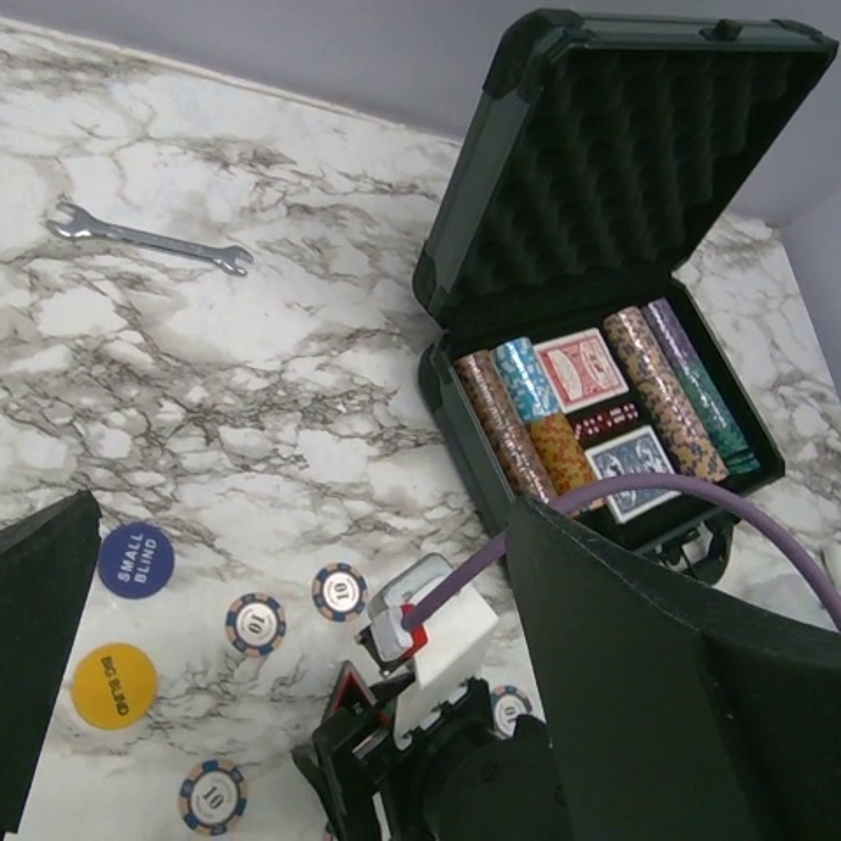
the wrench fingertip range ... 428 millimeters
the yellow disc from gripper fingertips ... 308 millimeters
